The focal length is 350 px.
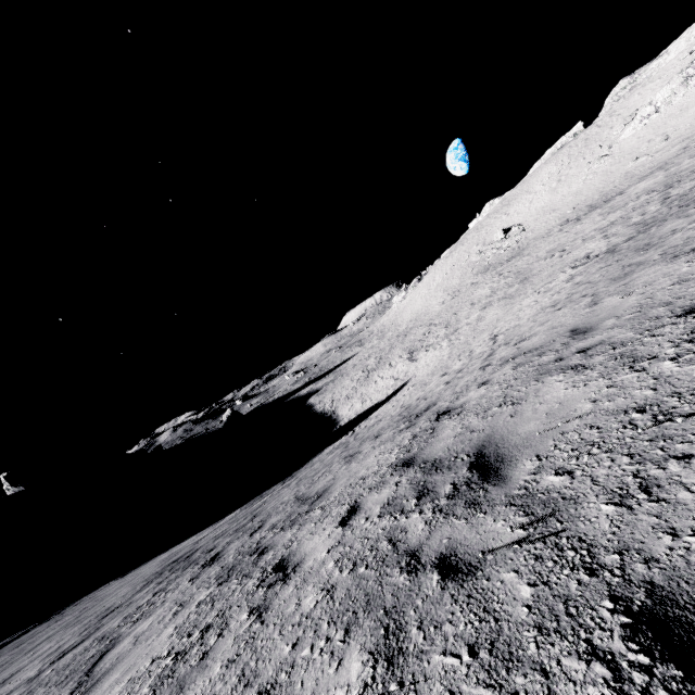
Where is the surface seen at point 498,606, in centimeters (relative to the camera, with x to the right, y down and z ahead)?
(82, 141, 189)

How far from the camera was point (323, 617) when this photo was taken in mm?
2705

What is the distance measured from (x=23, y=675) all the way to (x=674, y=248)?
1733cm

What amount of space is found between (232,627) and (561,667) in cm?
321

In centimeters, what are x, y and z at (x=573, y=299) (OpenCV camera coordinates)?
(678, -145, 1040)

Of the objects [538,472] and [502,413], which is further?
[502,413]

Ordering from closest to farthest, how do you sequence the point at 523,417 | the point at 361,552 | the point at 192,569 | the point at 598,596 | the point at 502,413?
1. the point at 598,596
2. the point at 361,552
3. the point at 523,417
4. the point at 502,413
5. the point at 192,569

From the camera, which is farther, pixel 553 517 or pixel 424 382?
pixel 424 382

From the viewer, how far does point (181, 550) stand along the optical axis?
597 inches

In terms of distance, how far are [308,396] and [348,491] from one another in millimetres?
59731

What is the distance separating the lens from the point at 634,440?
2.51m

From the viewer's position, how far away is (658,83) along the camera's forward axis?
45.0 meters

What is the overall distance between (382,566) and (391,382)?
32.3 meters

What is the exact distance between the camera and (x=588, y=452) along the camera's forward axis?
8.93 feet

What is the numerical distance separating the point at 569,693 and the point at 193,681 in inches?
121

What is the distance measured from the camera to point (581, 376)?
4.18m

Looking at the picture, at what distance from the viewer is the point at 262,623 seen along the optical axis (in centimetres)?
313

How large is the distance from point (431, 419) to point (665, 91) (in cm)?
5602

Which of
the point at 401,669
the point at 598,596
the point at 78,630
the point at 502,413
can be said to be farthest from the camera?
the point at 78,630

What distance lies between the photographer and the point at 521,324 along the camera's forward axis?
14.4 m

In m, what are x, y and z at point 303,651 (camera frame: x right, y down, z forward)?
(-0.31, 2.15, 2.46)

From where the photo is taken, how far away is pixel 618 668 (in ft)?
4.36
